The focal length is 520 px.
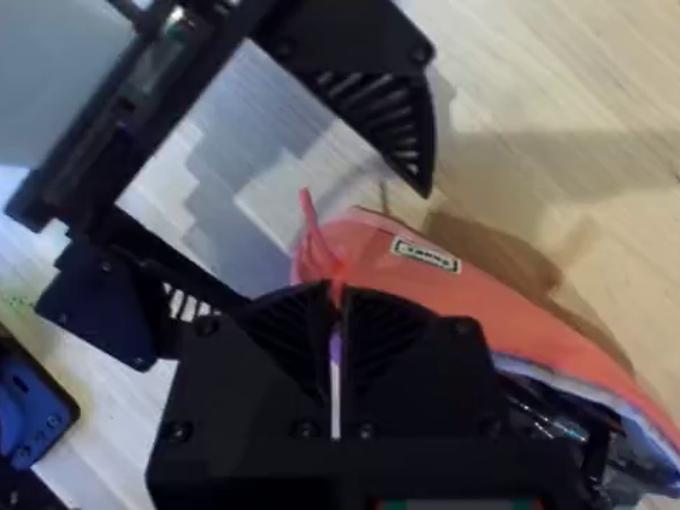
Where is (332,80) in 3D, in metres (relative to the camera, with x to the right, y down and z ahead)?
(-0.003, -0.060, 0.176)

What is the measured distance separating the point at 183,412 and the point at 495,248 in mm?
217

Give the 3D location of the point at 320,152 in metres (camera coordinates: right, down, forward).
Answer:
(-0.011, -0.061, 0.308)

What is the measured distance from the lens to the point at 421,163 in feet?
0.682

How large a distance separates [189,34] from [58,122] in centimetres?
4.7

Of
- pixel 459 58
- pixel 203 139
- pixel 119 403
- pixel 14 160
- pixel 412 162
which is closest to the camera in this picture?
pixel 14 160

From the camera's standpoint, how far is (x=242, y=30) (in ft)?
0.488

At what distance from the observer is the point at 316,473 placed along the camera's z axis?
4.23 inches

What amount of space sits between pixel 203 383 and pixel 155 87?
87mm

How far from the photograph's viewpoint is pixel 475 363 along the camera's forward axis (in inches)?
5.69

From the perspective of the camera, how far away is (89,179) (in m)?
0.162

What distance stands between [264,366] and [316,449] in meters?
0.038

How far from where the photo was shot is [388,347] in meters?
0.158

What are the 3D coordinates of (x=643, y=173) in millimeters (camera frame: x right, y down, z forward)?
(163, -44, 281)

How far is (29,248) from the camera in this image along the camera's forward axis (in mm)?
354

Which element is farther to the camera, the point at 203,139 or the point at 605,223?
the point at 203,139

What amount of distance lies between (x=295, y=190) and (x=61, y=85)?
0.590ft

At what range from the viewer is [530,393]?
25.0cm

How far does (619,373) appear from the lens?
219mm

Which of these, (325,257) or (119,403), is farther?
(119,403)

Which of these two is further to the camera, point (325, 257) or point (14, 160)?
point (325, 257)

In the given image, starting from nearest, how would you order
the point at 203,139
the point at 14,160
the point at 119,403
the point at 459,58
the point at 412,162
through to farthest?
the point at 14,160 → the point at 412,162 → the point at 459,58 → the point at 203,139 → the point at 119,403

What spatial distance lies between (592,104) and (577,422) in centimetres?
16.7
